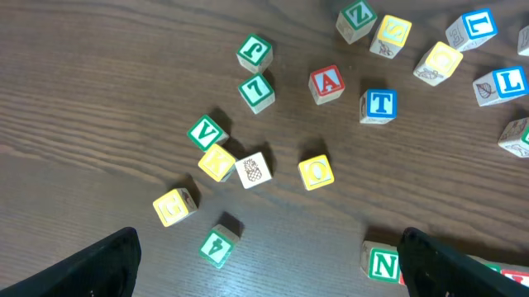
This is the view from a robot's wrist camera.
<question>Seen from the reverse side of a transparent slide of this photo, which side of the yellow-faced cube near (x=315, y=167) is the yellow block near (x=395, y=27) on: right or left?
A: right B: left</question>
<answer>B</answer>
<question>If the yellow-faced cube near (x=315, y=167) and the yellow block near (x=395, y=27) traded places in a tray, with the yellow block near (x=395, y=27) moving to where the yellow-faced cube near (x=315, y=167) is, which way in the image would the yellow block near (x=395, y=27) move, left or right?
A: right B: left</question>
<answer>B</answer>
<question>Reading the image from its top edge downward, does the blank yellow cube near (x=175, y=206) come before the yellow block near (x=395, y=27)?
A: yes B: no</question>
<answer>B</answer>
